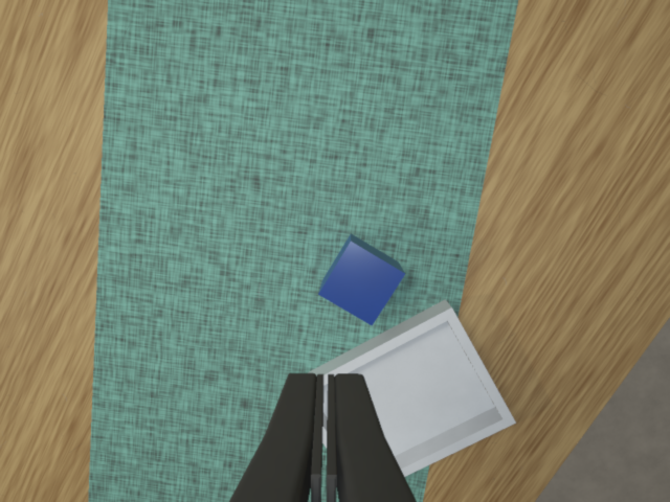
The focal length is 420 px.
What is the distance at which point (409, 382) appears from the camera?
11.15 inches

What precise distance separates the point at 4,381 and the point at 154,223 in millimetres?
162

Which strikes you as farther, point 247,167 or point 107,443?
point 107,443

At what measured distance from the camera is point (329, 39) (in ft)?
0.83

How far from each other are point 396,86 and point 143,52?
6.14 inches

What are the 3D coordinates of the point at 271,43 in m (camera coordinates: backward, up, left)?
(-0.254, 0.126, 0.038)

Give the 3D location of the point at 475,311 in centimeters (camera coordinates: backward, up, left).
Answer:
(-27.8, -4.0, -9.3)

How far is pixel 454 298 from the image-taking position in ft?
0.91

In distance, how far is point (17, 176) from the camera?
27.4 centimetres

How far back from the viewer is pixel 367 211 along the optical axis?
269 millimetres

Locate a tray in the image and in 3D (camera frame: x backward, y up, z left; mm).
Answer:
(425, 387), at (-283, -92, -61)

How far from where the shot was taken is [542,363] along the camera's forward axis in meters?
0.28

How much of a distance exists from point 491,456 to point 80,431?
294 mm

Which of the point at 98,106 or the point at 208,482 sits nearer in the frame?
the point at 98,106

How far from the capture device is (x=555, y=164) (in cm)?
26.0

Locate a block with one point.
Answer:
(361, 279)

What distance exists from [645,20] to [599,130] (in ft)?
0.21

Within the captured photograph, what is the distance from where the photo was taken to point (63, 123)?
0.27 metres

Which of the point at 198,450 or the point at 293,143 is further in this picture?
the point at 198,450
